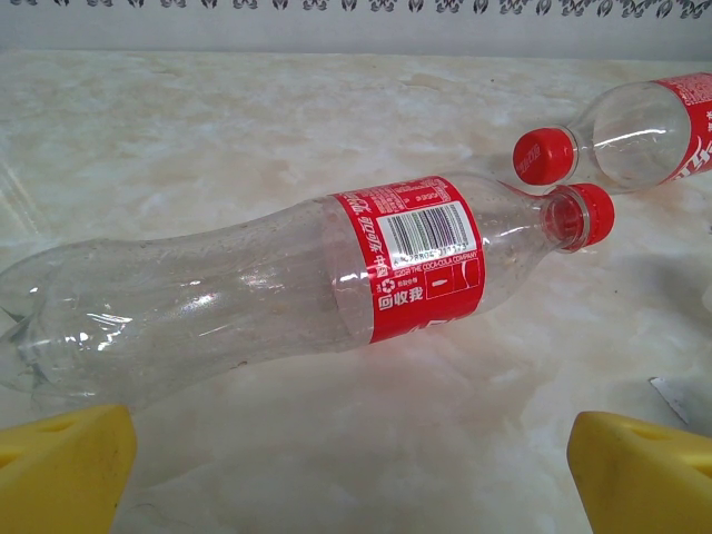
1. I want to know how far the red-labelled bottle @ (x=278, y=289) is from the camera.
The red-labelled bottle @ (x=278, y=289) sits about 15.1 cm away.
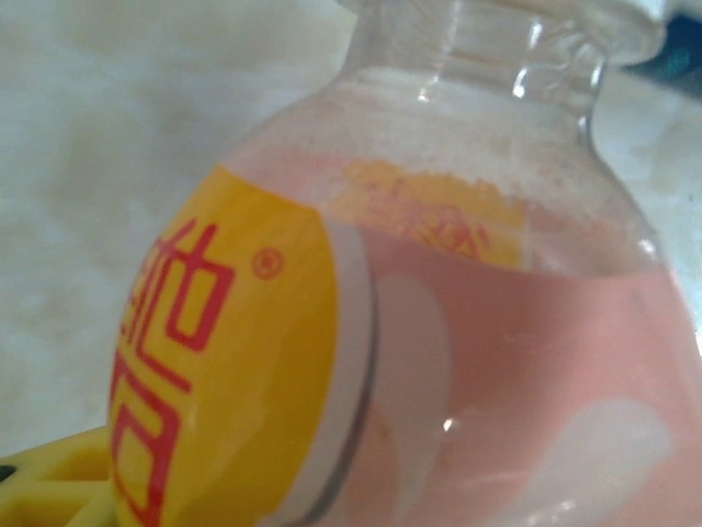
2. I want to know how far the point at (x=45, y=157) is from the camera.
The point at (x=45, y=157) sits about 21.2 cm away.
